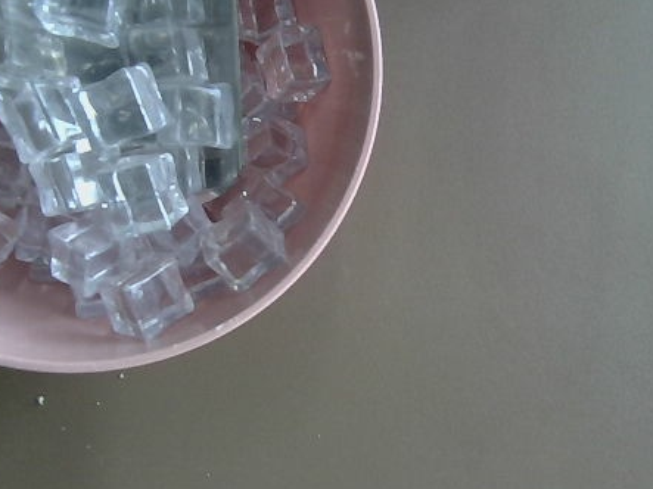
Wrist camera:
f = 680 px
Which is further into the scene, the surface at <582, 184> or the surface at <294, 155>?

the surface at <582, 184>

